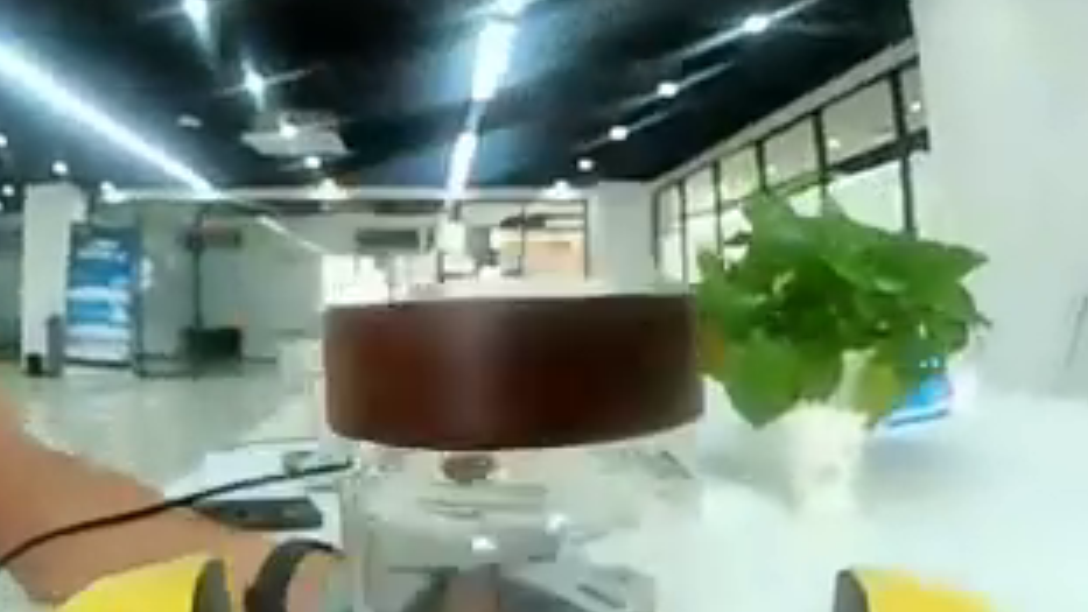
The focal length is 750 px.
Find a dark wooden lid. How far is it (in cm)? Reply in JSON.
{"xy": [516, 372], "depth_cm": 11.7}
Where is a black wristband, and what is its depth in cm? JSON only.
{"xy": [267, 592], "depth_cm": 29.7}
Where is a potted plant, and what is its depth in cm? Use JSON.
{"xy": [834, 312], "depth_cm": 65.9}
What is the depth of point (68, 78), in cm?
419.2
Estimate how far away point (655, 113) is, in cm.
532.0
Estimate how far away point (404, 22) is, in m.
4.06
